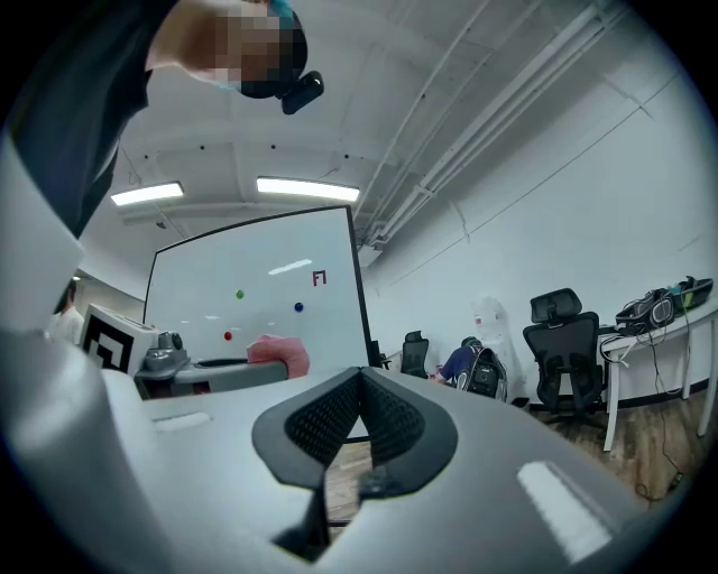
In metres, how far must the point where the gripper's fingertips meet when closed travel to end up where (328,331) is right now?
0.50

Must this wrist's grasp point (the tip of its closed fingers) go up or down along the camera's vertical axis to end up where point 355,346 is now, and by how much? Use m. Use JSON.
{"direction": "down", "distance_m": 0.165}

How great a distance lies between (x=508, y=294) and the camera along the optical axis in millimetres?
1484

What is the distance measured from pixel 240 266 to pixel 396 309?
3162mm

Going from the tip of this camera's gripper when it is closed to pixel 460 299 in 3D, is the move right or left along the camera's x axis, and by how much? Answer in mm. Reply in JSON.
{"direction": "right", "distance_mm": 1320}

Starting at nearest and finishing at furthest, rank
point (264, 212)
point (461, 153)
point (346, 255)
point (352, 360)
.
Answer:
point (352, 360)
point (346, 255)
point (461, 153)
point (264, 212)

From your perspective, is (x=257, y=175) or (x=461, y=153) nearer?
(x=461, y=153)

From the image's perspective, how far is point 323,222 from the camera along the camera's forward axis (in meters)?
0.69

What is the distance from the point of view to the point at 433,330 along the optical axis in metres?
2.49

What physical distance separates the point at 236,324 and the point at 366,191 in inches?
88.17

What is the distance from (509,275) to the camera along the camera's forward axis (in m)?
1.48

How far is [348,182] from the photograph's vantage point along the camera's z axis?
2.72 m

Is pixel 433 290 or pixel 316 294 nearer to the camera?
pixel 316 294

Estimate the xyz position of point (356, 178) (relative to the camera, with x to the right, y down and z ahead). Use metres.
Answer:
(-0.106, -1.832, 2.676)

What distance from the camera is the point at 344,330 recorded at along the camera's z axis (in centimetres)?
58.2

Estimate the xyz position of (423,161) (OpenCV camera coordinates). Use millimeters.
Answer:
(934, -1863, 2178)

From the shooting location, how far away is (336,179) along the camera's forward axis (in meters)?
2.64

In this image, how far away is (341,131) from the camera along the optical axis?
188.6 cm

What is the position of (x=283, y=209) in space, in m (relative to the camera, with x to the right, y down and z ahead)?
(-1.493, -1.415, 2.884)

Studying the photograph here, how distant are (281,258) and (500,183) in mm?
2353

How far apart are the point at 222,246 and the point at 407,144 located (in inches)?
106.83

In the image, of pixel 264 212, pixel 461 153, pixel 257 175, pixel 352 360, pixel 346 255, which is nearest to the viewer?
pixel 352 360

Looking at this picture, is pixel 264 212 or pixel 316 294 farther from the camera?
pixel 264 212

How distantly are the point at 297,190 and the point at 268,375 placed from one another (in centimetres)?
217.7

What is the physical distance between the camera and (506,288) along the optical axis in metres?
1.51

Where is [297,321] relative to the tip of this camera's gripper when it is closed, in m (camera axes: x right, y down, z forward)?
(-0.226, 0.083, 0.477)

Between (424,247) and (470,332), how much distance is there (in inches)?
60.33
